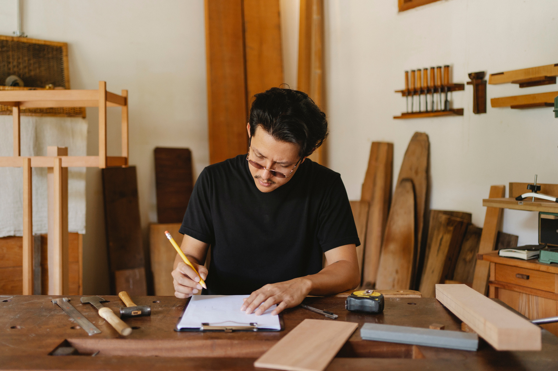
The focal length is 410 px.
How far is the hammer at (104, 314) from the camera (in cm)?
115.5
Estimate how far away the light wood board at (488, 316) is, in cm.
100.2
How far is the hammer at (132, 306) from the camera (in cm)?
121.6
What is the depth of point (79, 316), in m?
1.201
